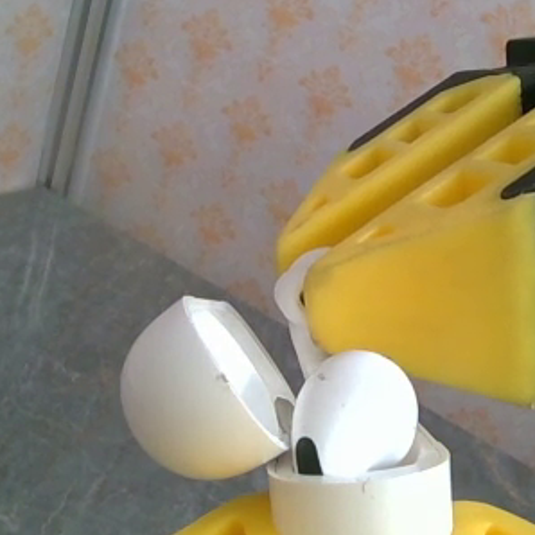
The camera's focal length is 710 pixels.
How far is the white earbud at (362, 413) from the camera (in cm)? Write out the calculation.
Real span ≈ 1.4 cm
Endpoints: (293, 413), (417, 413)
Span in the image = 417 − 293 = 124 px
Depth = focal length × real span / span in the image = 710 × 1.4 / 124 = 8.0 cm
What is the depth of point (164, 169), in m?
0.783
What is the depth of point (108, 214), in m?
0.827
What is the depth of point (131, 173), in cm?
80.0
